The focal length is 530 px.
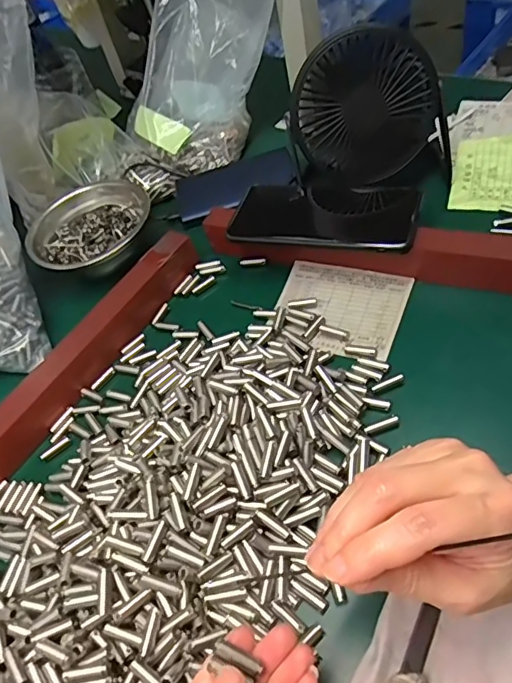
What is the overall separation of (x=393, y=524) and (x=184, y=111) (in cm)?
55.2

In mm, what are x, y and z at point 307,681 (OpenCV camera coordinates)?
(24, 161, 246)

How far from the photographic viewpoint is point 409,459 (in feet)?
0.725

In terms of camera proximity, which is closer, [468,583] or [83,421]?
[468,583]

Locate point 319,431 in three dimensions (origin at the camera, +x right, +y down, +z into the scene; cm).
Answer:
(4.3, 6.1, 36.0)

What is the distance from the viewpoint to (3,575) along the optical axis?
36.6 centimetres

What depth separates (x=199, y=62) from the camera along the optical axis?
599mm

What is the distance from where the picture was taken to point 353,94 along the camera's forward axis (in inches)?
19.62

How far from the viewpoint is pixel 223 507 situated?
0.333 meters

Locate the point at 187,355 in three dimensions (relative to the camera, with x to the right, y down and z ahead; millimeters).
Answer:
(-58, 12, 452)

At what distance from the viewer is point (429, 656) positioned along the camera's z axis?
0.275 metres

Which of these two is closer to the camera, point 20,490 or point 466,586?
point 466,586

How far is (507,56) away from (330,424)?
1.555m

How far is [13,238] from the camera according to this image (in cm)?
51.4

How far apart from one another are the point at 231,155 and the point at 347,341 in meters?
0.294

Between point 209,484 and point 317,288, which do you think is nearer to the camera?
point 209,484

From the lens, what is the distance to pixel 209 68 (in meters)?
0.602

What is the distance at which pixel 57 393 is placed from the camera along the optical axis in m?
0.450

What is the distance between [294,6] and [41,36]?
447 millimetres

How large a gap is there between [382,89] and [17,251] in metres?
0.365

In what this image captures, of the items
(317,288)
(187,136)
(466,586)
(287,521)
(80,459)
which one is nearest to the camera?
(466,586)

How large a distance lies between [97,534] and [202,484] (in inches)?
3.07

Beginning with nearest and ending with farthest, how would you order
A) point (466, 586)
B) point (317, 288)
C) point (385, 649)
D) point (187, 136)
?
point (466, 586) → point (385, 649) → point (317, 288) → point (187, 136)
